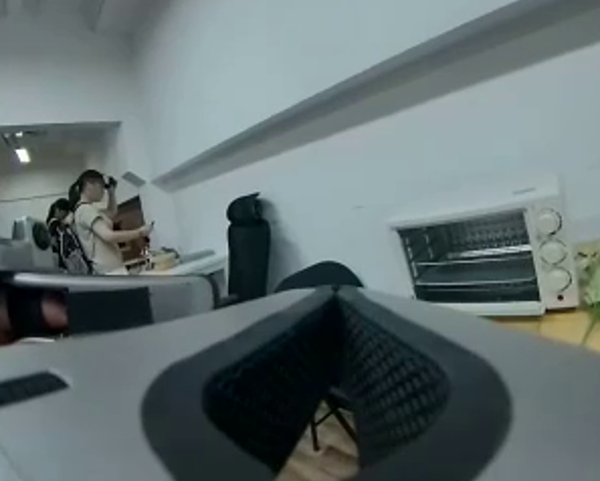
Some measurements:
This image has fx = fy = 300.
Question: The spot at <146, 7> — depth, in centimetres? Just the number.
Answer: 244.0

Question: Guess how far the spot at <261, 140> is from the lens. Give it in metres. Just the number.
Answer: 1.713

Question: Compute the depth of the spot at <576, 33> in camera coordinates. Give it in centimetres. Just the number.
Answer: 53.7

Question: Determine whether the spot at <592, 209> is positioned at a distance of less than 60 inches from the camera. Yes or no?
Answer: yes

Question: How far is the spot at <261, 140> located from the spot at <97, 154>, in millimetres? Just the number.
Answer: 3409

